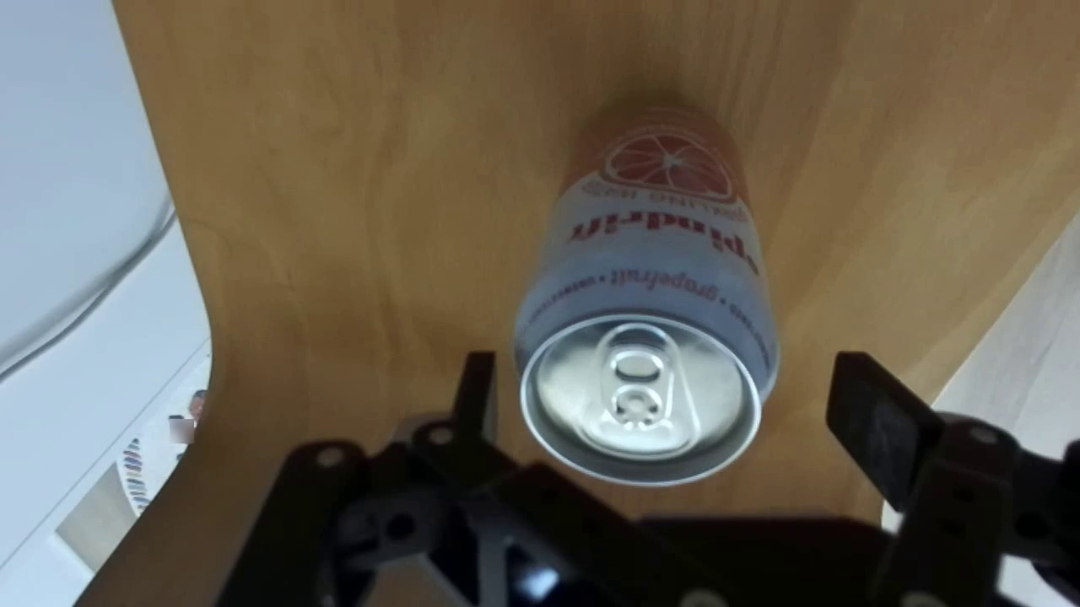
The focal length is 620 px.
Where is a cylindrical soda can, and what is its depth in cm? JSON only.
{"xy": [646, 348], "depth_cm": 14.3}
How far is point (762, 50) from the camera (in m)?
0.214
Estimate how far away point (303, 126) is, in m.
0.244
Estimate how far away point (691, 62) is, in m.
0.221
